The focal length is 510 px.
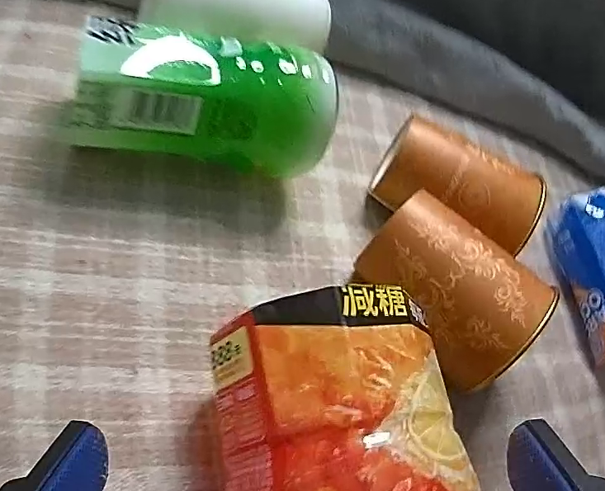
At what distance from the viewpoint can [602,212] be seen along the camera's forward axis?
32.2 cm

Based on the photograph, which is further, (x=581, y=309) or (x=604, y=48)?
(x=604, y=48)

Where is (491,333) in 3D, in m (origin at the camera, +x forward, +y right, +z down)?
(0.209, 0.082, 0.038)

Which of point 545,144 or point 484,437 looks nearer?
point 484,437

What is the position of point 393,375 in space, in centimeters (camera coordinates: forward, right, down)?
(14.1, 2.6, 3.7)

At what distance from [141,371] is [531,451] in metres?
0.145

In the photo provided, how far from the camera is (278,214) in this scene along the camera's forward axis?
10.17 inches

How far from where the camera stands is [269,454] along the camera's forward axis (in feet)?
0.429

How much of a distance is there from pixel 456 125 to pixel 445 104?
0.021m

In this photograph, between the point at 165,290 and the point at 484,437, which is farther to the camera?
the point at 484,437

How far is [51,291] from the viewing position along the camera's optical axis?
18.4 centimetres

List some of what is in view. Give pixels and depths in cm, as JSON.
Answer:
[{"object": "orange-red snack container", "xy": [342, 466], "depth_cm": 12.3}, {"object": "green bottle", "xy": [202, 100], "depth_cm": 20.2}]

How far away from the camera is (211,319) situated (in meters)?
0.213

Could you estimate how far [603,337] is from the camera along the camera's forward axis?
301mm

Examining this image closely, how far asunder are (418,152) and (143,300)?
6.12 inches

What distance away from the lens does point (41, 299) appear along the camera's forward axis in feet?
0.593

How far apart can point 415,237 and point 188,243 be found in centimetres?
10.2

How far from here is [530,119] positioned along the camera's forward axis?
0.407m
